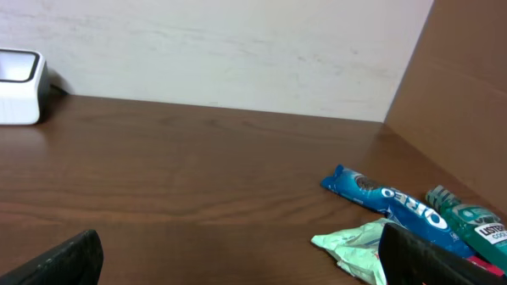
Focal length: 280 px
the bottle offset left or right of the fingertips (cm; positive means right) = +31.1
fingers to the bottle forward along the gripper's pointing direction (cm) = 21.6
